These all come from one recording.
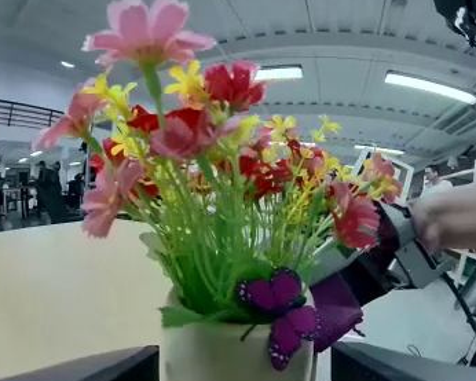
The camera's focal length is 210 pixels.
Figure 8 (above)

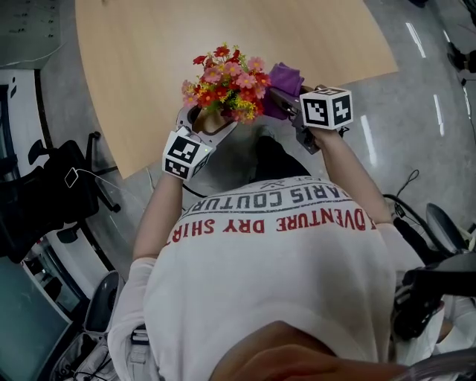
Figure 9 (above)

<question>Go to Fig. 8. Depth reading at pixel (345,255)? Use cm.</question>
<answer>roughly 16.6 centimeters</answer>
